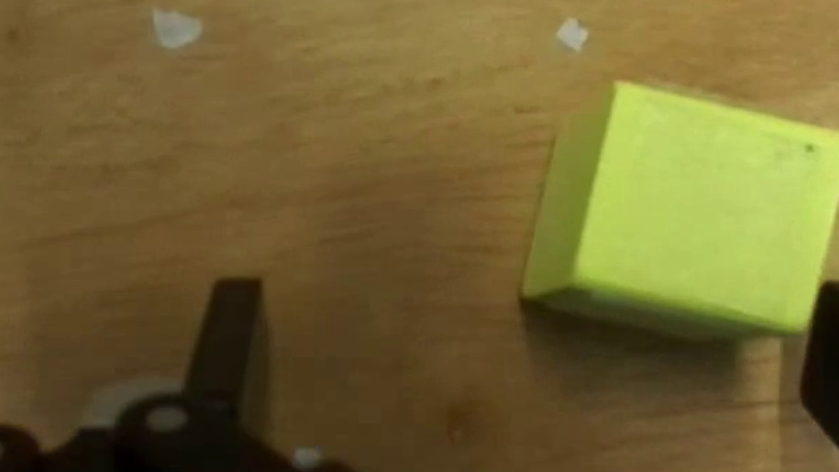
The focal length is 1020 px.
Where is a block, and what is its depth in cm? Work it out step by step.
Location: (705, 215)
Edges: (544, 184), (827, 251)
Span in pixels = √((827 − 544)² + (251 − 184)²) = 291 px
Real span ≈ 4.3 cm
Distance from the camera = focal length × real span / span in pixels = 1020 × 4.3 / 291 = 15.1 cm
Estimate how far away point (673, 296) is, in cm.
14.9
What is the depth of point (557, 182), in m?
0.17
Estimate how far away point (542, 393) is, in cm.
17.6
